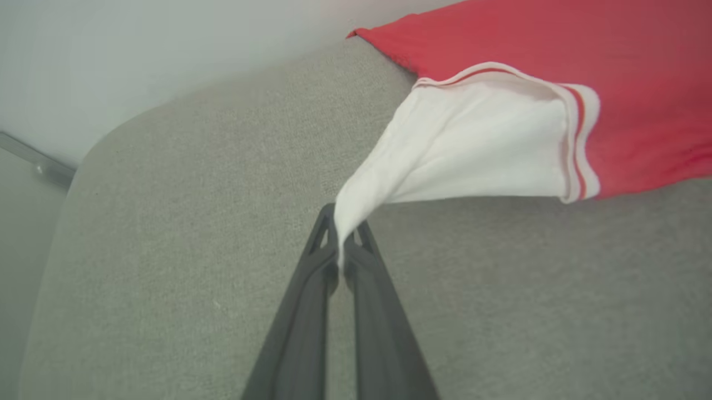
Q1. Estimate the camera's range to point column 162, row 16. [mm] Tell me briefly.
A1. The camera depth at point column 162, row 16 is 376 millimetres.

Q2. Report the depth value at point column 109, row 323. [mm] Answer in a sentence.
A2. From the lens, point column 109, row 323 is about 202 millimetres away.

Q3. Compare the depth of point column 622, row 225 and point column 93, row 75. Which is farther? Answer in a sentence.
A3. When point column 622, row 225 and point column 93, row 75 are compared by camera distance, the farther is point column 93, row 75.

